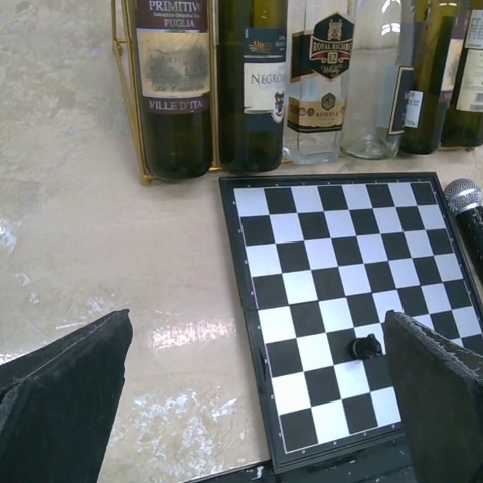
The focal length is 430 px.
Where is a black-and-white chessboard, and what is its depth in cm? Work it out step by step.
Pixel: (349, 254)
Edge pixels: (340, 175), (390, 436)
Apparent size = sqrt((390 - 340)^2 + (436 - 175)^2) = 266 px
True size: about 31.0 cm
Depth = focal length * true size / apparent size = 430 * 31.0 / 266 = 50.1 cm
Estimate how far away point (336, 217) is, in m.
0.530
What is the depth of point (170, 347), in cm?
43.2
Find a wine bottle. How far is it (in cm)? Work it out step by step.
Pixel: (171, 20)
Edge pixels: (139, 90), (210, 87)
Apparent size = sqrt((210 - 139)^2 + (90 - 87)^2) = 71 px
True size: about 6.7 cm
Depth = focal length * true size / apparent size = 430 * 6.7 / 71 = 40.6 cm
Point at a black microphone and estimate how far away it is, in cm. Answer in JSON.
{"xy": [464, 198], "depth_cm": 58.4}
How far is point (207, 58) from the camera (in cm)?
42.2
